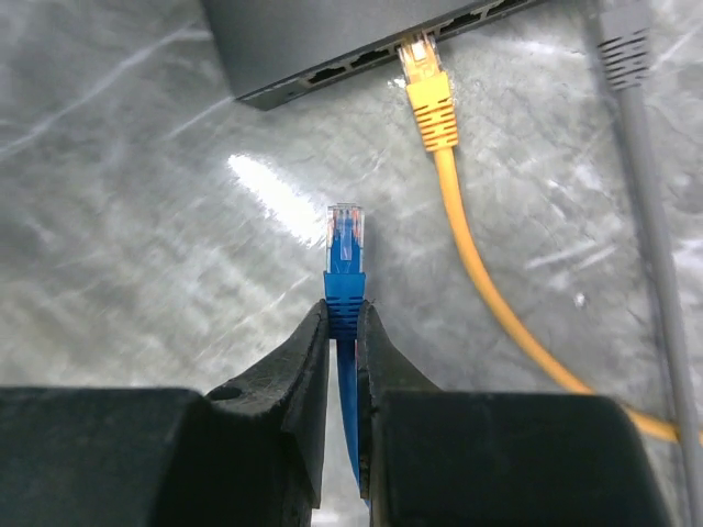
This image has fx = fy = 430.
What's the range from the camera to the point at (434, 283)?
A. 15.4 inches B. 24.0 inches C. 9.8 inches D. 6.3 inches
D
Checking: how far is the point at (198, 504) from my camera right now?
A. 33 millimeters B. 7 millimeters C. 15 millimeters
A
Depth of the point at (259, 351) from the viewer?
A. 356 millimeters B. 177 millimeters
B
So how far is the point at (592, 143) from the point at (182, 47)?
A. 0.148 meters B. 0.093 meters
A
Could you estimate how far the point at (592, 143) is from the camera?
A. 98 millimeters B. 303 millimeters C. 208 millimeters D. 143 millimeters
D
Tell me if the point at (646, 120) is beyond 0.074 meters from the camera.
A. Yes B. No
A
